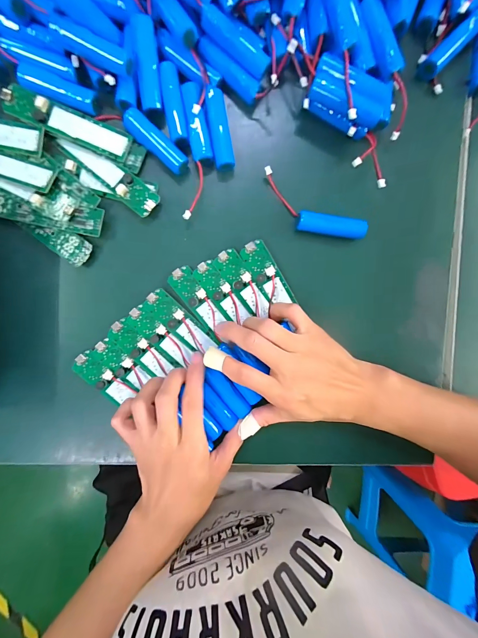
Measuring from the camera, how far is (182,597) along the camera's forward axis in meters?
0.203

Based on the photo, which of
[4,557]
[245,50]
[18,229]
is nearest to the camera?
[245,50]

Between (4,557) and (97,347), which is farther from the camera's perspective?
(4,557)

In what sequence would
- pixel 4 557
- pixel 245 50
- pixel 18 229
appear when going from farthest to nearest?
pixel 4 557 → pixel 18 229 → pixel 245 50

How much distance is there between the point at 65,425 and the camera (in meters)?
0.291

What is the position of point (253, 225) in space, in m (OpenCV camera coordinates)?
(0.015, -0.098, 0.289)

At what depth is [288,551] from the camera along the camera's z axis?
0.221m

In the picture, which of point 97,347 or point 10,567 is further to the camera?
point 10,567

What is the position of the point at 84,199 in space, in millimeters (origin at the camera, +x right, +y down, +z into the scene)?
(-147, -114, 262)

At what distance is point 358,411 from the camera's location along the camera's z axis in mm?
254

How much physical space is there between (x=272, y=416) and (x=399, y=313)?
177 mm

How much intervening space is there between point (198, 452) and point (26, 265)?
25.0cm

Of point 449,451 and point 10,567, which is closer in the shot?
point 449,451

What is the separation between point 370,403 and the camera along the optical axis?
0.833 ft

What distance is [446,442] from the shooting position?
26.1cm

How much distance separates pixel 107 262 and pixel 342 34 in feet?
0.956

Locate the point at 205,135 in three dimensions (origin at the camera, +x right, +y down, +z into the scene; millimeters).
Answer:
(-31, -173, 260)

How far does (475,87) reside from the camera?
275 mm

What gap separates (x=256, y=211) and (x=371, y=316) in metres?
0.169

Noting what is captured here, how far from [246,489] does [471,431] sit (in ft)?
0.883

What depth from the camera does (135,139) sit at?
263 mm

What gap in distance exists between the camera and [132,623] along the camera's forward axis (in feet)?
0.655

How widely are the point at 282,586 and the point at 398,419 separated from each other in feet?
0.547
